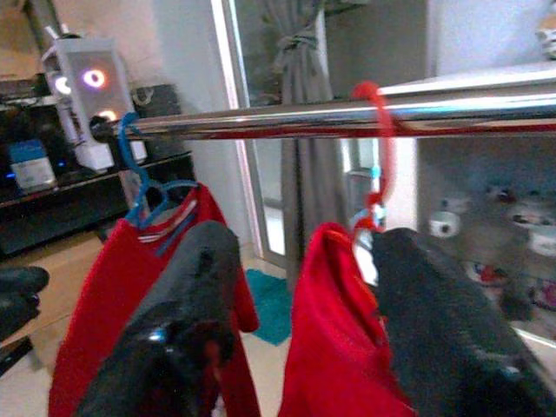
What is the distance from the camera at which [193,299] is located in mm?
66

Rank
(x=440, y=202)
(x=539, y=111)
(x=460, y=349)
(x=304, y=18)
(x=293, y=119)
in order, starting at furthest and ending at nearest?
(x=304, y=18)
(x=440, y=202)
(x=293, y=119)
(x=539, y=111)
(x=460, y=349)

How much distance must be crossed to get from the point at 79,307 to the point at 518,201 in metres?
0.723

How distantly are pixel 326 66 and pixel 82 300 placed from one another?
0.908m

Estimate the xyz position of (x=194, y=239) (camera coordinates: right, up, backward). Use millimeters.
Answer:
(-20, -8, -85)

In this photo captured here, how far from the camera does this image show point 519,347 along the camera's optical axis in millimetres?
61

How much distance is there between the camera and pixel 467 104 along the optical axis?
14.4 cm

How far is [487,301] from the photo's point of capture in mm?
68

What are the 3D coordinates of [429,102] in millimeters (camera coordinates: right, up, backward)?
(67, 45, -155)

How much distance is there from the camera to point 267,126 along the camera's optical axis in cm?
22.9

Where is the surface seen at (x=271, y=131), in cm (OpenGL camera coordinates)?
(-0.5, 4.8, -23.1)

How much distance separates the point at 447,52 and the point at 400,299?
2.789 feet

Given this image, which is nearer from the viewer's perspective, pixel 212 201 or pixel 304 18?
pixel 212 201

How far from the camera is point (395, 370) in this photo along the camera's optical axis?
7.9 cm

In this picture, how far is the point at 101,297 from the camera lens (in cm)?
29.7

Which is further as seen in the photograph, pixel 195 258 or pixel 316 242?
pixel 316 242

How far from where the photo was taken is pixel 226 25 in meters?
1.210

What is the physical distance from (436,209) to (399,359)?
0.657m

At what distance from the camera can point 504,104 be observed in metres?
0.133

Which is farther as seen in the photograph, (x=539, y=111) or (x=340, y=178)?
(x=340, y=178)

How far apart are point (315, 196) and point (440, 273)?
1.065 meters

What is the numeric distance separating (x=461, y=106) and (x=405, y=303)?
0.340ft

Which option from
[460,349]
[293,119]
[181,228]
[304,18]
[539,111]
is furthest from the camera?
[304,18]
